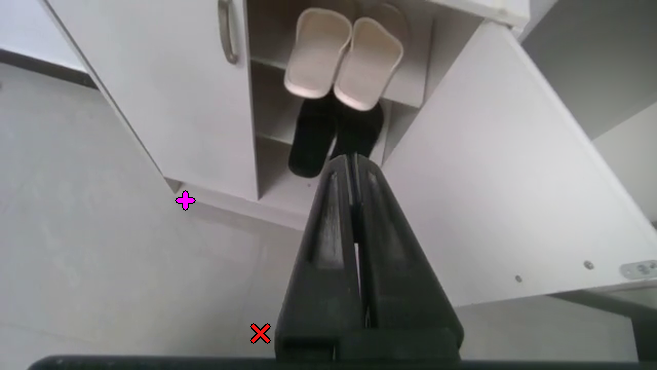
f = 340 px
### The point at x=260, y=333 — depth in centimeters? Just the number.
81.0

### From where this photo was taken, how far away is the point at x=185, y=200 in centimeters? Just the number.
91.7

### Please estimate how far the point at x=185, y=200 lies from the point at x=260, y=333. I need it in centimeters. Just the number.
40.2

